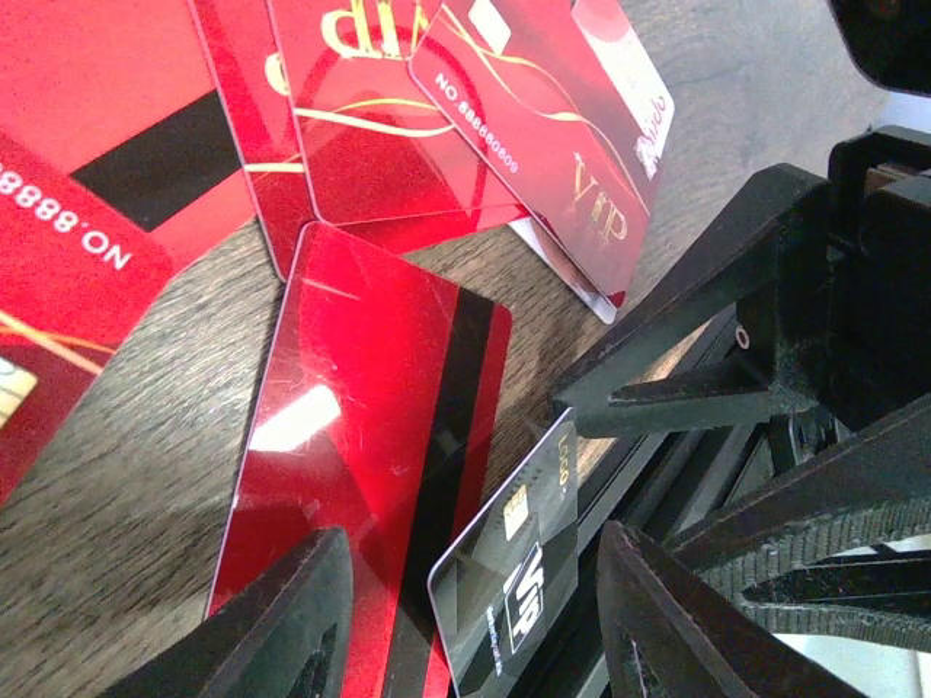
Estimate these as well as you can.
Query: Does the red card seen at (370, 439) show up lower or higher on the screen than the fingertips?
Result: Higher
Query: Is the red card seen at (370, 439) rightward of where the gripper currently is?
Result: No
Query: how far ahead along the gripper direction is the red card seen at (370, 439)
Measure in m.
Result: 0.016
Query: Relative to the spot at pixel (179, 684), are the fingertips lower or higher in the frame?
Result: Higher
